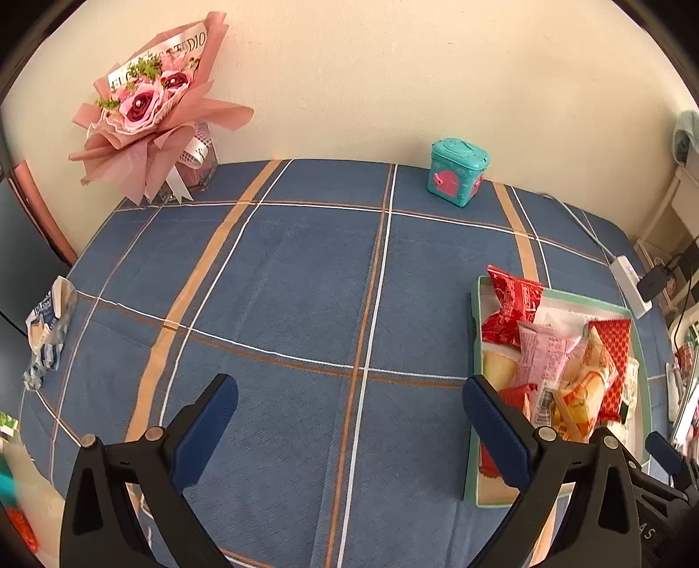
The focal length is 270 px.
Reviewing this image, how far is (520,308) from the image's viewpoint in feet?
0.735

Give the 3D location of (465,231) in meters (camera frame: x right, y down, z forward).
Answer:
(0.164, -0.096, 0.344)

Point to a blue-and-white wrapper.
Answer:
(46, 332)

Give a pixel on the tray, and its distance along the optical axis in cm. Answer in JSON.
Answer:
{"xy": [476, 297], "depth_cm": 25.7}

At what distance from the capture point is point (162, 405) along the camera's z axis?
0.220m

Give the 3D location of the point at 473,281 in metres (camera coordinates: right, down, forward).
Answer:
(0.151, -0.023, 0.298)

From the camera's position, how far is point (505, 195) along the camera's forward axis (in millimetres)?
407

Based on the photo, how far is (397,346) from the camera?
0.259m

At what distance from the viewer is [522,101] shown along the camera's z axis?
0.946 ft

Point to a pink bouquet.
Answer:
[149, 109]

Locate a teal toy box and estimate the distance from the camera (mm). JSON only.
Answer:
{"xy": [457, 171], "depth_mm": 336}

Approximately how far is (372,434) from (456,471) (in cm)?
8.6

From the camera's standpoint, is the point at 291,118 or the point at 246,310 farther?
the point at 291,118

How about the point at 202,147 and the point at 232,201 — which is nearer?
the point at 202,147

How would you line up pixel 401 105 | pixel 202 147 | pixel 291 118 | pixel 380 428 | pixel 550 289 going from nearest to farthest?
pixel 380 428, pixel 550 289, pixel 202 147, pixel 401 105, pixel 291 118

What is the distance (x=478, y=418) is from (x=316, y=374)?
0.177 m

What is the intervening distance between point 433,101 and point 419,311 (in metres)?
0.356

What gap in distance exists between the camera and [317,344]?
0.263 meters

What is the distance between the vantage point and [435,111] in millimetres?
355

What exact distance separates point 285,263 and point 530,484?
31.4cm

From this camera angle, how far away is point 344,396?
234mm
